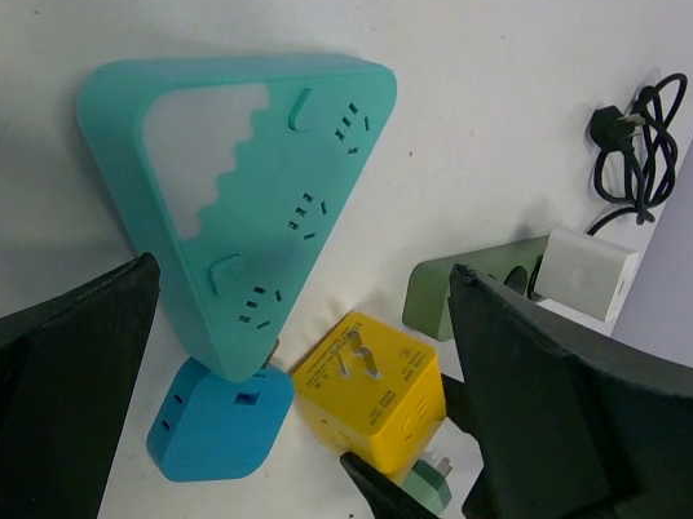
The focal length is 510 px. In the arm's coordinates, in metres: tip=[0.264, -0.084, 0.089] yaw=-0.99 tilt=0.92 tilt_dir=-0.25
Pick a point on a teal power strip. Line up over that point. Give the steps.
Teal power strip: at (230, 158)
Going straight down, the gripper lands at: (228, 237)
Gap right in the picture: about 0.000 m
Gap up in the picture: about 0.029 m
Picture right, in the arm's axes = (cos(yaw), sin(yaw)) = (cos(-0.99), sin(-0.99)) = (0.549, -0.836)
Picture up, in the arm's axes = (-sin(yaw), cos(yaw)) = (0.836, 0.549)
Move = gap right * picture right + gap up * picture up = 0.000 * (0.549, -0.836) + 0.029 * (0.836, 0.549) = (0.024, 0.016) m
Goal = tip + move = (0.264, -0.084) + (0.024, 0.016) = (0.288, -0.068) m
Length of the move = sqrt(0.024^2 + 0.016^2) = 0.029 m
Lined up to begin with (within 0.02 m)? 0.029 >= 0.02, so no
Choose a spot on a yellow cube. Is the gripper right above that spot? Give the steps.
Yellow cube: at (369, 386)
Going straight down, the gripper lands at: (228, 237)
Gap right in the picture: about 0.079 m
Gap up in the picture: about -0.103 m
Picture right, in the arm's axes = (cos(yaw), sin(yaw)) = (cos(-0.99), sin(-0.99)) = (0.549, -0.836)
Picture up, in the arm's axes = (-sin(yaw), cos(yaw)) = (0.836, 0.549)
Move = gap right * picture right + gap up * picture up = 0.079 * (0.549, -0.836) + (-0.103) * (0.836, 0.549) = (-0.043, -0.123) m
Goal = tip + move = (0.264, -0.084) + (-0.043, -0.123) = (0.221, -0.207) m
Length of the move = sqrt((-0.043)^2 + (-0.123)^2) = 0.130 m
Lined up (within 0.02 m)? 0.130 >= 0.02, so no
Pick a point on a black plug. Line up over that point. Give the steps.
Black plug: at (613, 128)
Going straight down, the gripper lands at: (228, 237)
Gap right in the picture: about 0.414 m
Gap up in the picture: about -0.003 m
Picture right, in the arm's axes = (cos(yaw), sin(yaw)) = (cos(-0.99), sin(-0.99)) = (0.549, -0.836)
Picture up, in the arm's axes = (-sin(yaw), cos(yaw)) = (0.836, 0.549)
Move = gap right * picture right + gap up * picture up = 0.414 * (0.549, -0.836) + (-0.003) * (0.836, 0.549) = (0.225, -0.348) m
Goal = tip + move = (0.264, -0.084) + (0.225, -0.348) = (0.489, -0.432) m
Length of the move = sqrt(0.225^2 + (-0.348)^2) = 0.414 m
Lined up to begin with (within 0.02 m)? 0.414 >= 0.02, so no
